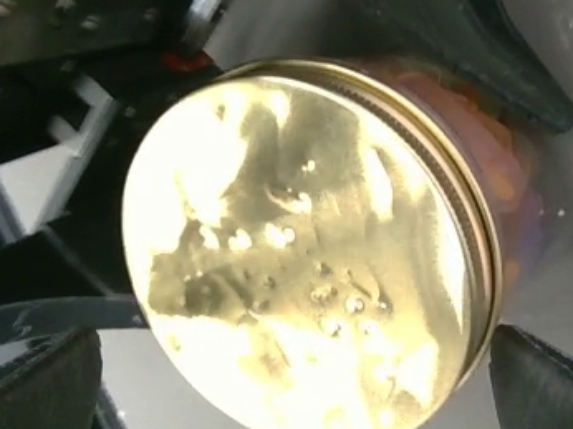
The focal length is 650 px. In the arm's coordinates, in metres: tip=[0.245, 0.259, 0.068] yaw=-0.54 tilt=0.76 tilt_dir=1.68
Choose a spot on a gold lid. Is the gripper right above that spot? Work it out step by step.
Gold lid: pixel (308, 265)
Going straight down, the gripper lands at: (294, 341)
Error right in the picture: about 0.011 m
Error up in the picture: about 0.023 m
Picture right, in the arm's axes = (cos(yaw), sin(yaw)) = (cos(-0.54), sin(-0.54)) = (0.858, -0.514)
Picture up, in the arm's axes = (-sin(yaw), cos(yaw)) = (0.514, 0.858)
Move = error right * picture right + error up * picture up = 0.011 * (0.858, -0.514) + 0.023 * (0.514, 0.858) = (0.021, 0.014) m
Target = tip + move = (0.245, 0.259) + (0.021, 0.014) = (0.266, 0.273) m
Length of the move = sqrt(0.021^2 + 0.014^2) = 0.025 m
Lined up (within 0.02 m)? 0.025 >= 0.02, so no
